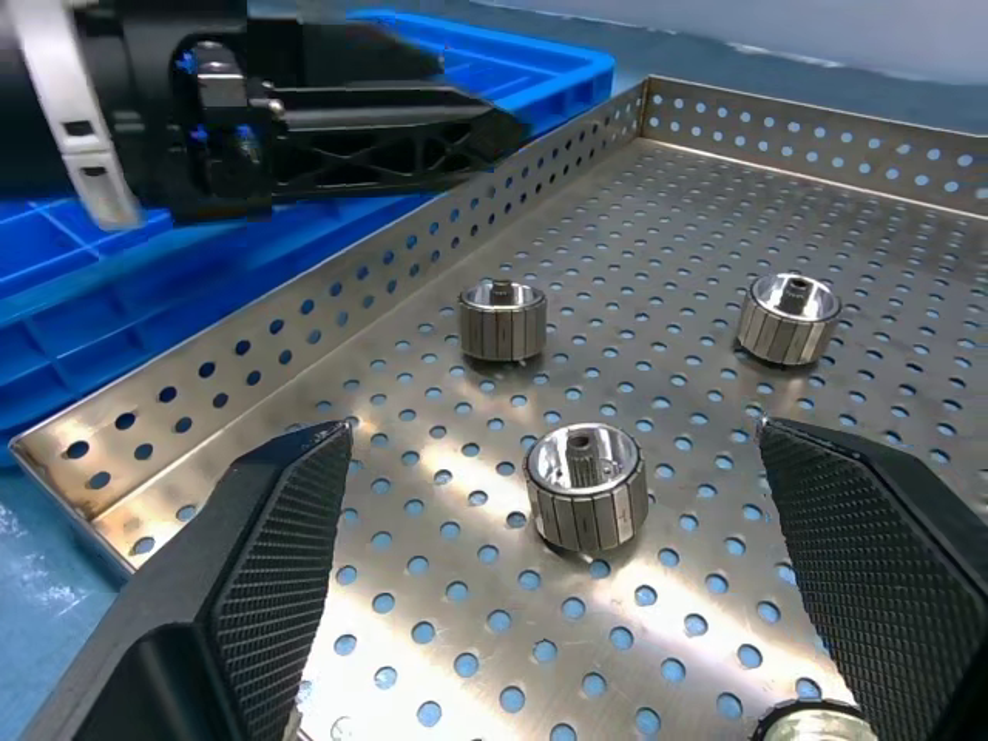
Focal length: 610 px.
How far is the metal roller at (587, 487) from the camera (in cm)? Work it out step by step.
Real size ≈ 3.4 cm
Opposite edges: (529, 498), (643, 477)
Apparent size = √((643 − 529)² + (498 − 477)²) = 116 px
Distance from the camera = focal length × real size ÷ apparent size = 610 × 3.4 ÷ 116 = 17.9 cm
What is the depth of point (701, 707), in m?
0.16
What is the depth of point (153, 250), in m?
0.22
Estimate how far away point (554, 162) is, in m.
0.36
